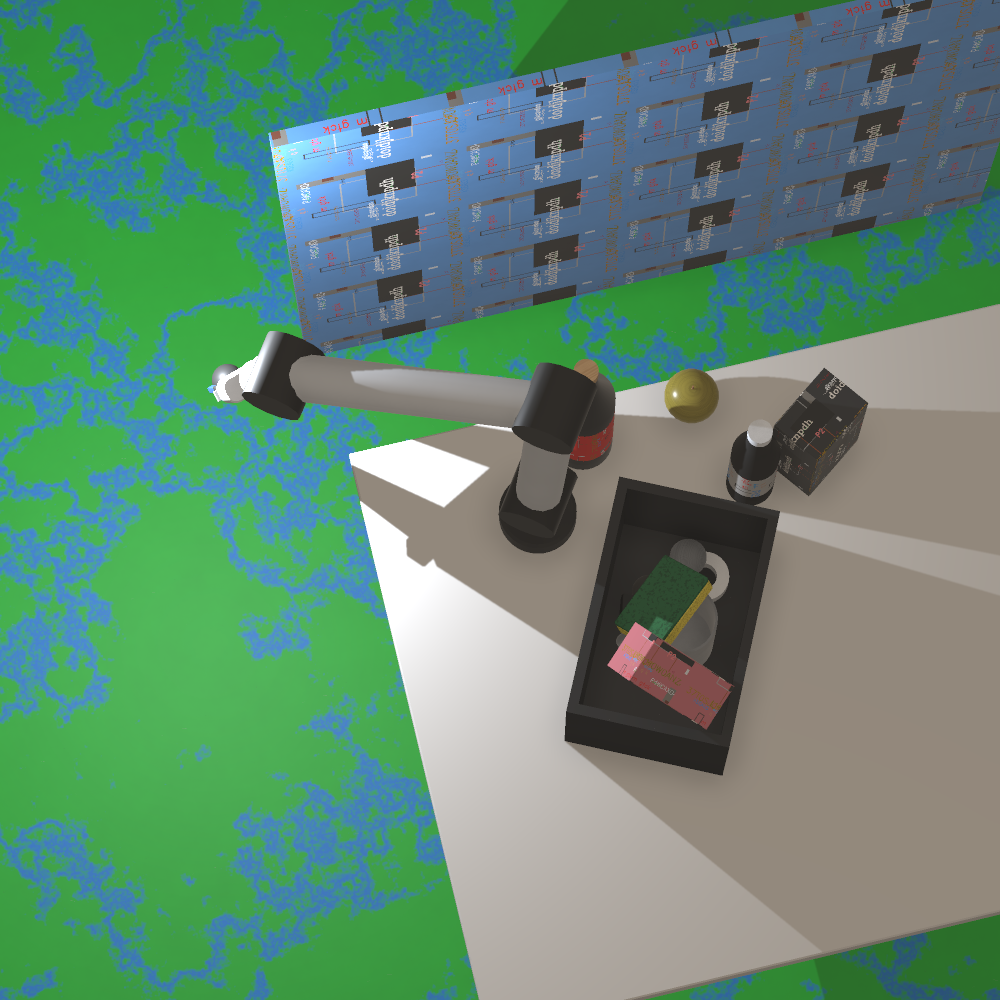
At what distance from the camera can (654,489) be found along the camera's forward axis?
16.335 feet

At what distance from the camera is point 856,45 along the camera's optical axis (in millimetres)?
5206

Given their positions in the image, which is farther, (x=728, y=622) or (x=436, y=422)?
(x=436, y=422)

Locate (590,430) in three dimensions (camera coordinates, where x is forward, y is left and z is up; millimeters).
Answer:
(4994, -110, 85)

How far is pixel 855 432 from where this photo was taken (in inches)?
200.85

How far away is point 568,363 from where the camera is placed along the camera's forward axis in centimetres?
589.9

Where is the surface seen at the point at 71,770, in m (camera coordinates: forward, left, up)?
(5.745, 0.601, -0.380)

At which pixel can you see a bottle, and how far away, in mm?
(753,464), 4997 mm

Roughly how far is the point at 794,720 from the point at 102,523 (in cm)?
122.8

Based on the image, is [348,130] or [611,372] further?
[611,372]

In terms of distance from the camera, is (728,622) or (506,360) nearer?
(728,622)

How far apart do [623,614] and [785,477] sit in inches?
12.91

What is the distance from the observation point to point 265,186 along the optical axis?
5972mm

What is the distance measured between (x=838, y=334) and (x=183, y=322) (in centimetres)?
94.6

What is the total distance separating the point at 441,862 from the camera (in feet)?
18.728

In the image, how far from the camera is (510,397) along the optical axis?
465.8 cm

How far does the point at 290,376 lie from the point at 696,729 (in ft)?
2.324

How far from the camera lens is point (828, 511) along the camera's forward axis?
5.147 m

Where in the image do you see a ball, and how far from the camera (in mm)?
(689,554), 5061 mm
